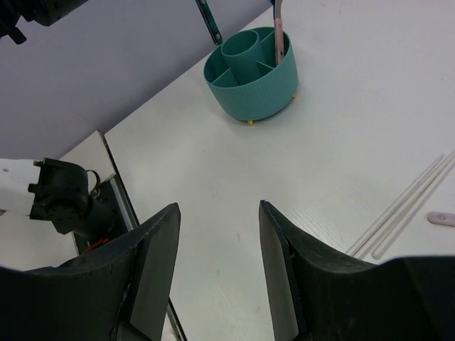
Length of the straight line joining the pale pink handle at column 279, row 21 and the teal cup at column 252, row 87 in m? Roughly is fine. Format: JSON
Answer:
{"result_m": 0.13}
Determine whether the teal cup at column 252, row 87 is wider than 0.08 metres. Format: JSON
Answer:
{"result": true}
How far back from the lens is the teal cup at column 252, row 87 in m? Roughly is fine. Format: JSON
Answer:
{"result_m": 0.40}
